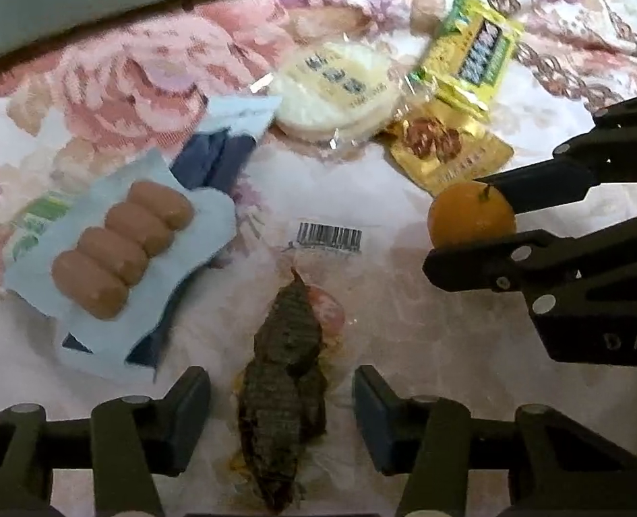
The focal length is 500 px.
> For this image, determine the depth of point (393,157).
26.4 cm
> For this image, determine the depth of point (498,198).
18.1 cm
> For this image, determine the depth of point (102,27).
24.7 cm
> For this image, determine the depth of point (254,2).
27.7 cm
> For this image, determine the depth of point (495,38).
31.8 cm
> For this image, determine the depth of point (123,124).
25.9 cm
